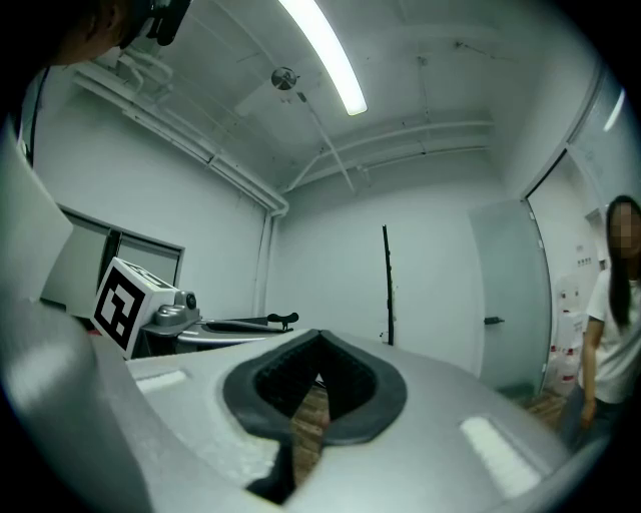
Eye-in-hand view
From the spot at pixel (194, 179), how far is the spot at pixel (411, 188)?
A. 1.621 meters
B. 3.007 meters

B

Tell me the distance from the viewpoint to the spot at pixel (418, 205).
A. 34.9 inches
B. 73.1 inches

B

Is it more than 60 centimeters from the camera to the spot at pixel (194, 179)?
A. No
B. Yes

B

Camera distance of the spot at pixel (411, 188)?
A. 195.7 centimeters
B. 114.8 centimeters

A

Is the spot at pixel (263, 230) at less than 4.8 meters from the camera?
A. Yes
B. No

A

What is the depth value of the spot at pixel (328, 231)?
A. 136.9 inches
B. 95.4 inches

B

